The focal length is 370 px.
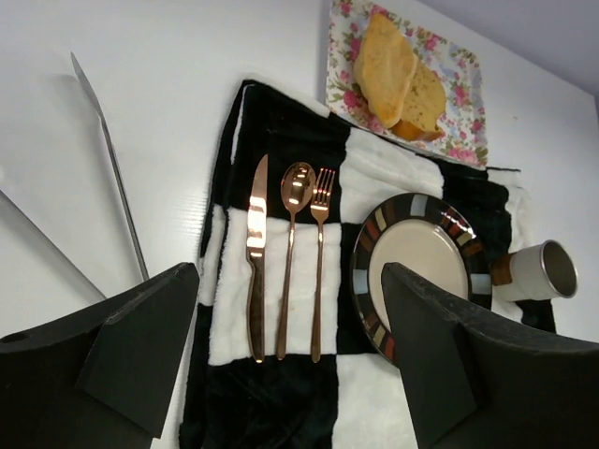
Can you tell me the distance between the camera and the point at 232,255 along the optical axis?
355 millimetres

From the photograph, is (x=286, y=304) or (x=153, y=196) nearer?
(x=153, y=196)

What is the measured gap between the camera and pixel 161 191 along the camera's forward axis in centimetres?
35.4

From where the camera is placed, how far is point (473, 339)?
0.236 ft

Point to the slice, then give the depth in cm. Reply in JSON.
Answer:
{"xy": [384, 64], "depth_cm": 46.7}

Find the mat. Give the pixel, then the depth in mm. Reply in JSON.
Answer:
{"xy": [291, 282], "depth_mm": 388}

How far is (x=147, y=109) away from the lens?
0.366 meters

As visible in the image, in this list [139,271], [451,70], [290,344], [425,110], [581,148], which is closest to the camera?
[139,271]

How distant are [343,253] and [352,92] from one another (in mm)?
229

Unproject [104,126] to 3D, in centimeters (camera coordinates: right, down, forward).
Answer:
(-18.8, -9.8, 34.4)

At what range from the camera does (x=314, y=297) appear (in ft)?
1.302

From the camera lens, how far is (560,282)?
1.578ft

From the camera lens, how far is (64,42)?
0.346 meters

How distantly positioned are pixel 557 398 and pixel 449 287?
45.5cm

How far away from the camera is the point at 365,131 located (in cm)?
46.2

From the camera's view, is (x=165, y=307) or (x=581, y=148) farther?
(x=581, y=148)

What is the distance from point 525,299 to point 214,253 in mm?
429

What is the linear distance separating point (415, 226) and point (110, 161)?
0.354 meters

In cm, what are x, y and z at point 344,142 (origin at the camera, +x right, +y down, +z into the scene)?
(5.2, -10.6, 44.7)
